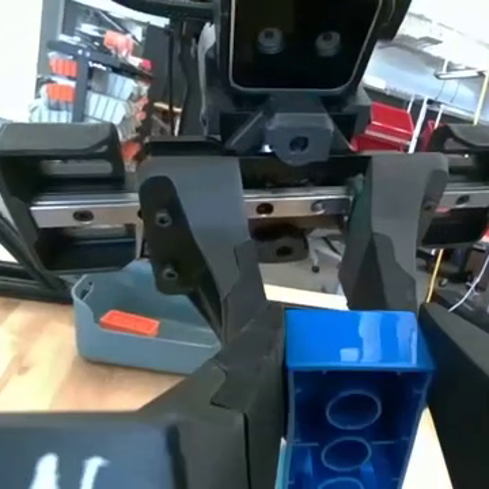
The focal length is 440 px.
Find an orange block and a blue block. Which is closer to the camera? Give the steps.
Orange block: at (133, 319), depth ≈ 55.0 cm
Blue block: at (359, 366), depth ≈ 9.1 cm
Depths: 9.1 < 55.0
Closer: blue block
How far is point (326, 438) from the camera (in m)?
0.102
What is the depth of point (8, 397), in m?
0.412
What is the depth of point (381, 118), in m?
4.807
